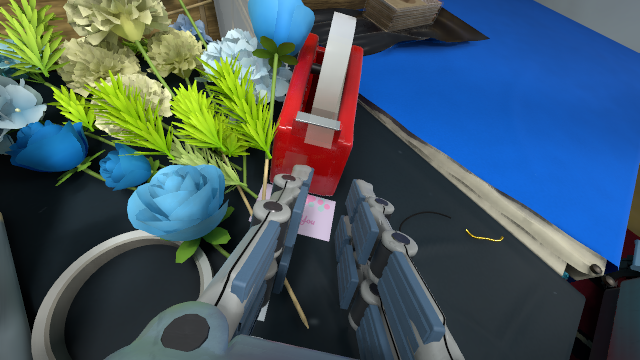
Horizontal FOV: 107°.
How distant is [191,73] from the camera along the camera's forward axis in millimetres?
286

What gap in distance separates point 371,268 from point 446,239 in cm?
16.2

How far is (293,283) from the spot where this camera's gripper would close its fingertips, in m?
0.067

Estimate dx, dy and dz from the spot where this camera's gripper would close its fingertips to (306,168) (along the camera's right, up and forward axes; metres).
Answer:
(-0.011, 0.031, 0.001)

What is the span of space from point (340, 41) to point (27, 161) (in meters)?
0.231

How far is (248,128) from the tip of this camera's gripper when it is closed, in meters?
0.079

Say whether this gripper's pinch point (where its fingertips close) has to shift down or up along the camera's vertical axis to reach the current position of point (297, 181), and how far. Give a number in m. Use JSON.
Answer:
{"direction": "up", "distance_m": 0.023}

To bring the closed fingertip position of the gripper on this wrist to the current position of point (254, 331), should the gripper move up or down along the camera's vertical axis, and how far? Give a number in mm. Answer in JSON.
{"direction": "down", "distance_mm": 77}

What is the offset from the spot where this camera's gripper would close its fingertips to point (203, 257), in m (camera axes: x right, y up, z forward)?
(-0.084, -0.030, 0.020)

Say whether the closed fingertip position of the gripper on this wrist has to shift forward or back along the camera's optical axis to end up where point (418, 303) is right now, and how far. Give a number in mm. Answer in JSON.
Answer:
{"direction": "back", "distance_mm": 77}

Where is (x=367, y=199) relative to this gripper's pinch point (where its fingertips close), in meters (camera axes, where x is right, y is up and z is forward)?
(0.024, 0.013, -0.012)

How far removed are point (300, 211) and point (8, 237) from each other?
0.698 ft

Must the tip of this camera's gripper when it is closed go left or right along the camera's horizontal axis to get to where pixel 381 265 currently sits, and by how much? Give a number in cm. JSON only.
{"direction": "right", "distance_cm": 2.2}

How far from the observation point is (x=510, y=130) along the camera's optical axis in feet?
1.098

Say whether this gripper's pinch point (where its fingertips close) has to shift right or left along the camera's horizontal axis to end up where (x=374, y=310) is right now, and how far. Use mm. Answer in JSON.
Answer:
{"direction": "right", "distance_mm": 20}

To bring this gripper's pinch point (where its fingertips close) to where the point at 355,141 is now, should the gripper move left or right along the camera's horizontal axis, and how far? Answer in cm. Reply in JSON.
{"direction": "right", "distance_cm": 3.9}

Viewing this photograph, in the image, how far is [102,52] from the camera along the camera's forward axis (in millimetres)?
207

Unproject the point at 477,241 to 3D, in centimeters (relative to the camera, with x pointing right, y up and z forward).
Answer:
(15.4, -6.0, 23.4)

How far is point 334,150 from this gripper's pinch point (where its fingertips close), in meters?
0.063

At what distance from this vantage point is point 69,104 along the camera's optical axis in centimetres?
20.8
